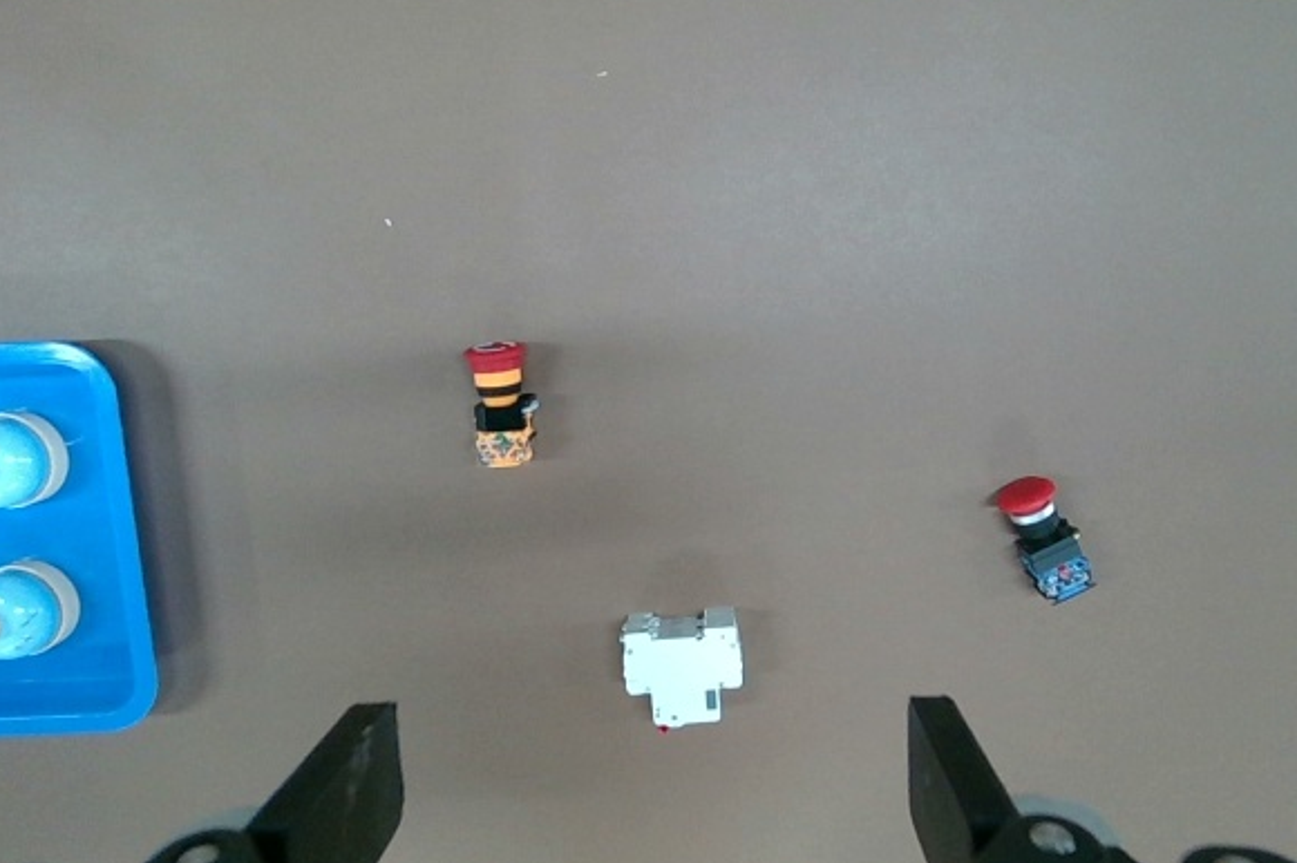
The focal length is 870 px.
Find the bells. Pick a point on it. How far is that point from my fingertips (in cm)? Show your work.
Where the fingertips would meet: pixel (654, 714), depth ≈ 16.4 cm
Bells: pixel (27, 457), depth ≈ 54.9 cm
Ahead = object depth - fingertip depth = 54.9 - 16.4 = 38.5 cm
Right of the fingertips ≈ -42.7 cm
Down from the fingertips ≈ -2.3 cm
Distance = √(ahead² + right² + down²) = √(38.5² + (-42.7)² + (-2.3)²) = 57.5 cm
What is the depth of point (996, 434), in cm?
57.6
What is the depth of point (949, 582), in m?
0.59
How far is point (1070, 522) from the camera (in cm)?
58.6
